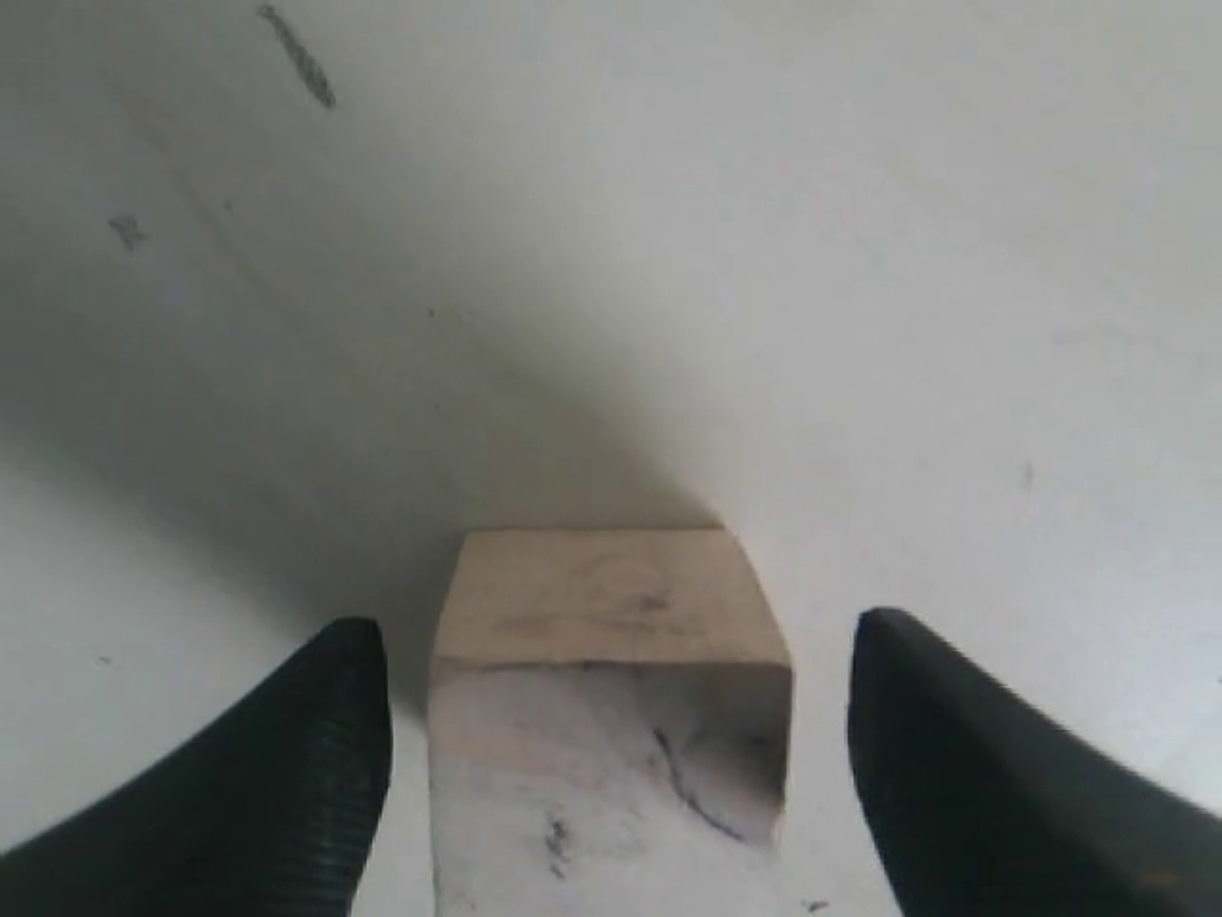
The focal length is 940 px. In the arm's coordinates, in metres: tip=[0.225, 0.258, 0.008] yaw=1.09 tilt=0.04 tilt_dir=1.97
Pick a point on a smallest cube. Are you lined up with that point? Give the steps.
Smallest cube: at (611, 688)
Where the gripper would land: (620, 687)
Gap right in the image ~ -0.002 m
Gap up in the image ~ 0.009 m
Image right, in the arm's axes = (cos(yaw), sin(yaw)) = (cos(1.09), sin(1.09)) = (0.462, 0.887)
Image up, in the arm's axes = (-sin(yaw), cos(yaw)) = (-0.887, 0.462)
Move = gap right * image right + gap up * image up = -0.002 * (0.462, 0.887) + 0.009 * (-0.887, 0.462) = (-0.009, 0.002) m
Target = tip + move = (0.225, 0.258) + (-0.009, 0.002) = (0.216, 0.260) m
Length of the move = sqrt((-0.009)**2 + 0.002**2) = 0.009 m
Lined up (within 0.02 m)? 0.009 < 0.02, so yes
